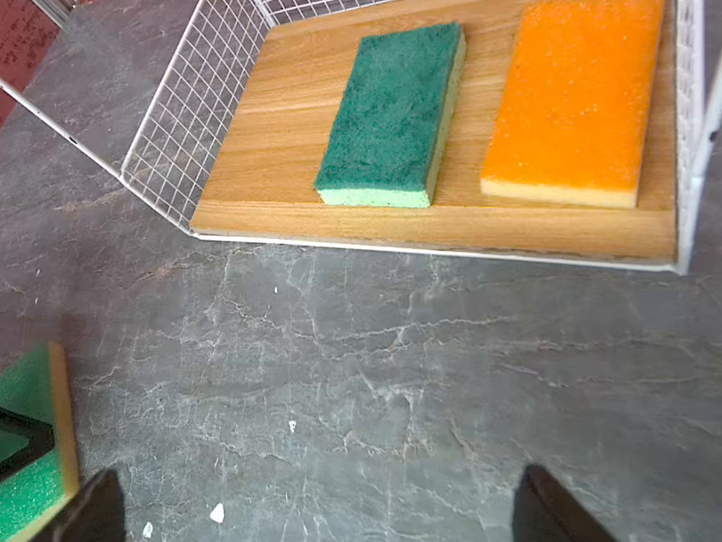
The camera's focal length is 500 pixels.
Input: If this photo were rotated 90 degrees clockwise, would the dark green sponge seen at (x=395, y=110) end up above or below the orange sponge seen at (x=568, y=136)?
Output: above
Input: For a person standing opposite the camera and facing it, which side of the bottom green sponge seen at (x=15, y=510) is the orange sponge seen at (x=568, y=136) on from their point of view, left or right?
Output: left
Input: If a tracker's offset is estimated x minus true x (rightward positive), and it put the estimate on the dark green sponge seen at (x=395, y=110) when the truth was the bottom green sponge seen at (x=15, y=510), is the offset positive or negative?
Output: positive
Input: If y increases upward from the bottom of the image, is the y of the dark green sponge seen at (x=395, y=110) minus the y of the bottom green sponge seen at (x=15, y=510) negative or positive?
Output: positive
